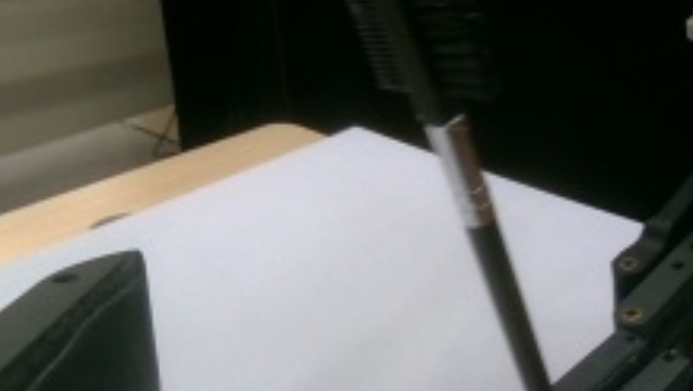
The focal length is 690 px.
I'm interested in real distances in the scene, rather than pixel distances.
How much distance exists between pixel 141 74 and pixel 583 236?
153.5cm

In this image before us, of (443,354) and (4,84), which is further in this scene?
(4,84)

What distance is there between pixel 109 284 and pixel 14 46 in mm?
1634

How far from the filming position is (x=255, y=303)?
41.2 centimetres

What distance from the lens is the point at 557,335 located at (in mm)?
391

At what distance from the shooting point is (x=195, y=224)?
49.6cm

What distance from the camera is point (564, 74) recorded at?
105.6 cm

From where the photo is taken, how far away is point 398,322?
40.0cm

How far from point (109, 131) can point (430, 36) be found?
6.729 feet

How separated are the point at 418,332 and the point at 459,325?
2.6cm

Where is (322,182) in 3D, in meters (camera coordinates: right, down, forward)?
(-0.018, -0.010, 0.564)

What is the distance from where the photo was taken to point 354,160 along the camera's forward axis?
60.5 centimetres

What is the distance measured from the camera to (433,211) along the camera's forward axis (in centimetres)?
52.5

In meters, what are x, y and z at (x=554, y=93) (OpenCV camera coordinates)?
(0.332, -0.161, 1.078)

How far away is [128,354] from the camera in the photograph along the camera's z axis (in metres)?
0.084

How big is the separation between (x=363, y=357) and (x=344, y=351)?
1.2 cm

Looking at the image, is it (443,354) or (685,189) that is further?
(443,354)

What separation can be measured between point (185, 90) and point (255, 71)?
0.157 meters

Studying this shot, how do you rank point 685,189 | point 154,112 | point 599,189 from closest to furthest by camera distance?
1. point 685,189
2. point 599,189
3. point 154,112

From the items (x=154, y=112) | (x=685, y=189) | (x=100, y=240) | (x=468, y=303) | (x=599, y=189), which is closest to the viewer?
(x=685, y=189)

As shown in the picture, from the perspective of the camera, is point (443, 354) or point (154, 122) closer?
point (443, 354)

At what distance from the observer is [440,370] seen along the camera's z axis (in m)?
0.363

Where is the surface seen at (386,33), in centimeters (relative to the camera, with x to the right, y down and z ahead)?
(0.6, -2.4, 10.4)
